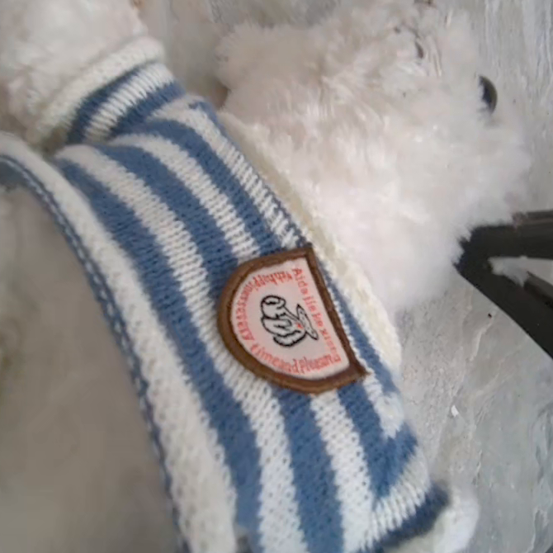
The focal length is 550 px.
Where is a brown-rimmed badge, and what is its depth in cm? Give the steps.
Location: (279, 323)
Edges: (252, 259), (310, 392)
Apparent size = sqrt((310 - 252)^2 + (392 - 259)^2) = 145 px
Actual size ≈ 2.6 cm
Distance = focal length * actual size / apparent size = 550 * 2.6 / 145 = 9.9 cm
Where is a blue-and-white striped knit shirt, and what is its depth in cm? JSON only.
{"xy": [296, 474], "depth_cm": 9.0}
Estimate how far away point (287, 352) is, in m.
0.10
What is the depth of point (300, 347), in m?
0.10
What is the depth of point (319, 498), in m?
0.09
